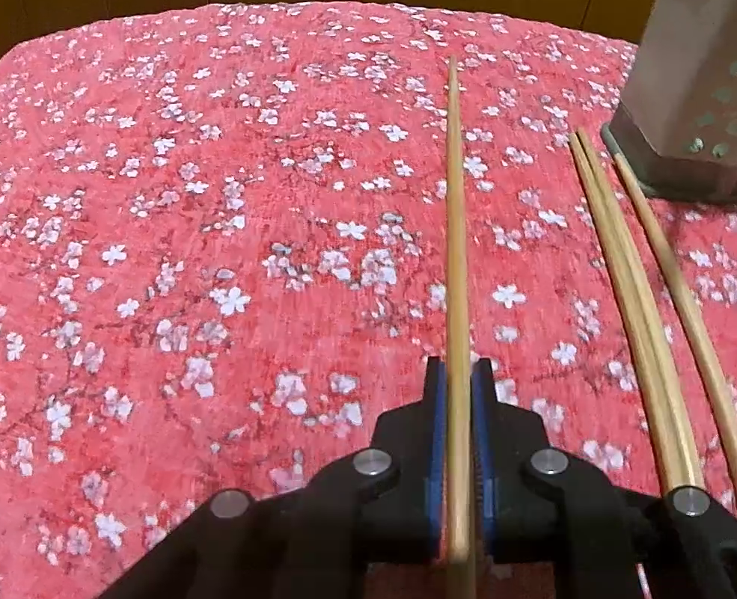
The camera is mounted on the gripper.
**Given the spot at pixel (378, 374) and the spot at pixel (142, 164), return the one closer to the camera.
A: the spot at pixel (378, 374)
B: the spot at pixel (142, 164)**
A

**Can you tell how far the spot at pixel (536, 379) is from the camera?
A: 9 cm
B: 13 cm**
B

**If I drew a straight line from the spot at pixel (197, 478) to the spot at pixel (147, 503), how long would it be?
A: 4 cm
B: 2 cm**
B

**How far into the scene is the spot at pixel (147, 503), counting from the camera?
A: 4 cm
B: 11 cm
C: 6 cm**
B

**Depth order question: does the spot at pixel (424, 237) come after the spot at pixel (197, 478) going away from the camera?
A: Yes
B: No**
A

